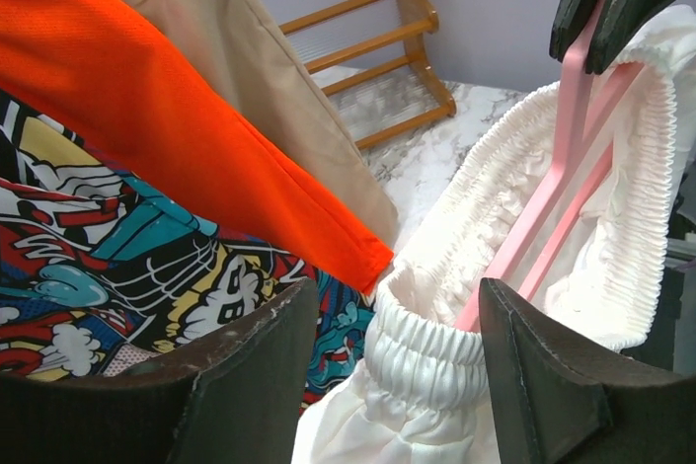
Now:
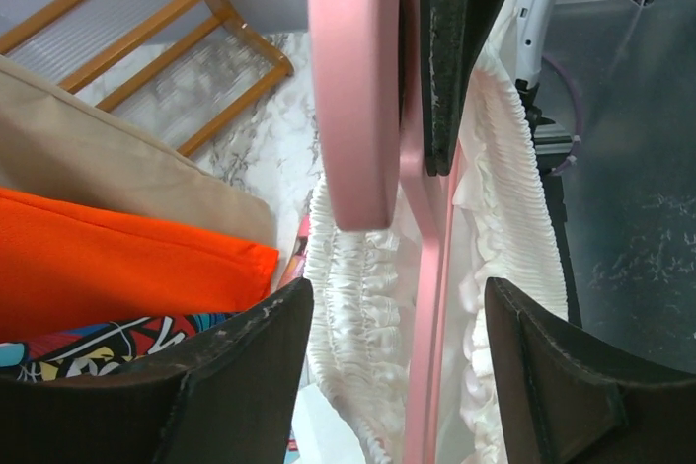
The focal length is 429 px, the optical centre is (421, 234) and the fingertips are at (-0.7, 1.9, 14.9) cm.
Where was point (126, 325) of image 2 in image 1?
[275, 249]
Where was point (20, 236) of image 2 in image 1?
[241, 151]
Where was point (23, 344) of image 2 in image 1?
[217, 225]
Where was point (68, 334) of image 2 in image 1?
[242, 234]
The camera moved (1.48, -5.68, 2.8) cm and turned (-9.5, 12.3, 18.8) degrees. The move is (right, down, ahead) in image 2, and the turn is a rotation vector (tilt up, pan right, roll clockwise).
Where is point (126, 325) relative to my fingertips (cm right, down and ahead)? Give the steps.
Same point in image 1: (275, 249)
Lens distortion: small
Without the rotation = (275, 249) rotated by (9.5, -12.3, -18.8) degrees = (167, 244)
Shift in y = 244 - 325 = -81 px
Pixels from centre = 244 - 234 = 10 px
Depth = (focal length * move down - pixels from centre * move ahead) / shift = (429 * (-5.68) - 10 * 2.8) / (-81) = (-2436.72 - 28) / (-81) = -2464.72 / (-81) = 30.4 cm
Right of the camera ~ -21.2 cm
Down from the camera ~ 6.6 cm
From the fingertips = (right, down, depth) - fingertips = (-21.2, 6.6, 30.4) - (-0.7, 1.9, 14.9) = (-20.5, 4.7, 15.5) cm
If I closed now, would that point be between the fingertips? no
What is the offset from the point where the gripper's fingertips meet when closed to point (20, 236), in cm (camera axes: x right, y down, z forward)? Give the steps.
Same point in image 1: (241, 151)
Lens distortion: small
Without the rotation = (241, 151) rotated by (9.5, -12.3, -18.8) degrees = (77, 150)
Shift in y = 150 - 236 = -86 px
Pixels from centre = 150 - 234 = -84 px
Depth = (focal length * move down - pixels from centre * move ahead) / shift = (429 * (-5.68) - (-84) * 2.8) / (-86) = (-2436.72 - (-235.2)) / (-86) = -2201.52 / (-86) = 25.6 cm
Right of the camera ~ -24.3 cm
Down from the camera ~ 0.1 cm
From the fingertips = (right, down, depth) - fingertips = (-24.3, 0.1, 25.6) - (-0.7, 1.9, 14.9) = (-23.6, -1.8, 10.7) cm
If I closed now, would that point be between the fingertips? no
